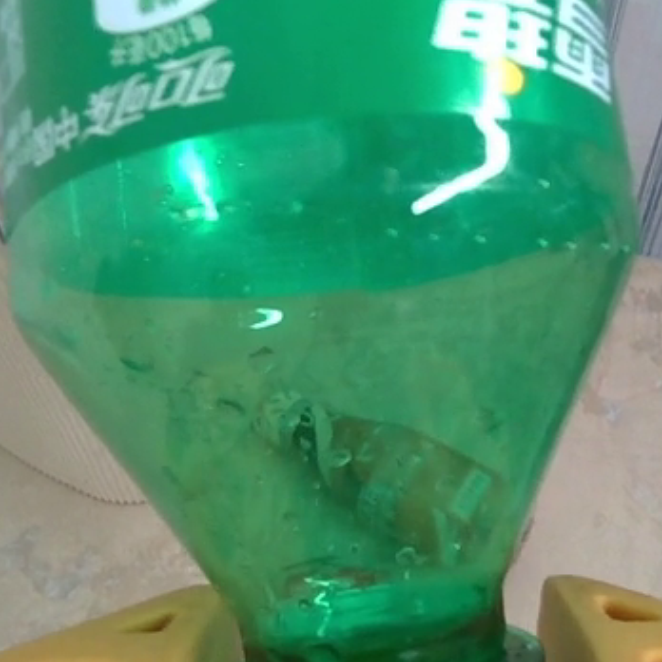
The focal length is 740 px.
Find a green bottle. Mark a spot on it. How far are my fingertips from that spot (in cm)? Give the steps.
Where the fingertips would meet: pixel (383, 611), depth: about 9.4 cm
Green bottle: pixel (314, 170), depth: about 5.3 cm
Ahead = object depth - fingertip depth = 5.3 - 9.4 = -4.1 cm
Right of the fingertips: about -0.5 cm
Down from the fingertips: about -4.6 cm
Distance = sqrt(ahead^2 + right^2 + down^2) = sqrt((-4.1)^2 + (-0.5)^2 + (-4.6)^2) = 6.2 cm
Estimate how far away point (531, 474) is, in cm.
6.8
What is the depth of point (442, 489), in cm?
6.1
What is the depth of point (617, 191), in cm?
6.5
